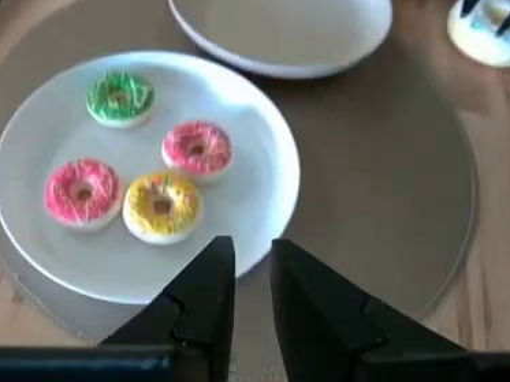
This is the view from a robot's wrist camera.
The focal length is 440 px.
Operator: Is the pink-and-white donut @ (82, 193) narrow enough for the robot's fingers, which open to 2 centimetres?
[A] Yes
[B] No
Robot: B
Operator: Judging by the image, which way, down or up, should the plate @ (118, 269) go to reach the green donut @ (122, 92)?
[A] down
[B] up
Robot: B
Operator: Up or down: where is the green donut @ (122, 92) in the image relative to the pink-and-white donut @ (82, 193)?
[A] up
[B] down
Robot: A
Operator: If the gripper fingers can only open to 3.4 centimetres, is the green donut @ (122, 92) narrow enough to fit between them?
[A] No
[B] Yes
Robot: A
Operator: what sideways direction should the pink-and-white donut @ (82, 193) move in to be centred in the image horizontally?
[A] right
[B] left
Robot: A
